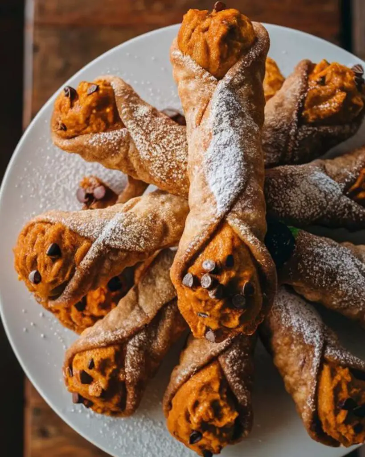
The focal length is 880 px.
1. Next: overall length of the rolled pastry tube at (223, 176).
roughly 5.3 inches
2. Please report the distance between the lens and the rolled pastry tube at (223, 176).
roughly 14.3 inches
